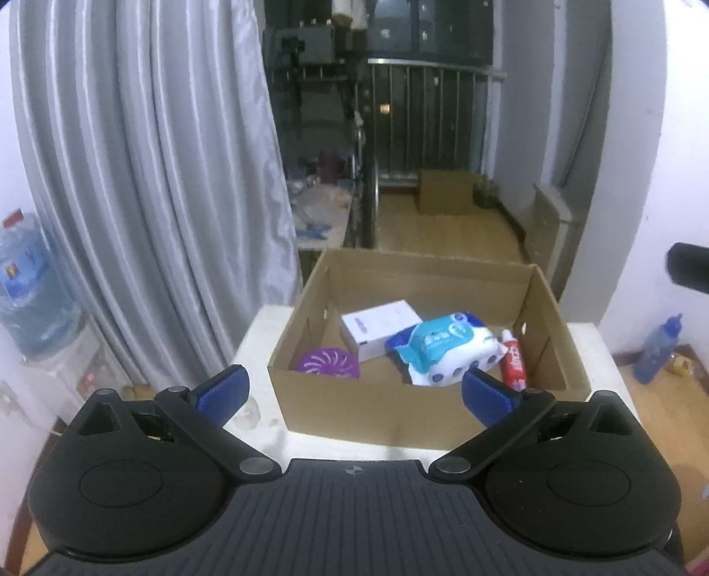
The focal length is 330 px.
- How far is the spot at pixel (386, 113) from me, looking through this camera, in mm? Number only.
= 2080
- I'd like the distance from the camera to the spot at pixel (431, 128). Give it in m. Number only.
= 2.111
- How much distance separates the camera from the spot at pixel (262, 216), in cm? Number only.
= 73.7
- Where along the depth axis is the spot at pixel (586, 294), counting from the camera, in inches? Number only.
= 37.0
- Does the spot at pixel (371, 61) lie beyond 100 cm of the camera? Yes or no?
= yes
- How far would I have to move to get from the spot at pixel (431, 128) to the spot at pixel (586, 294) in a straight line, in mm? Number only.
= 1665
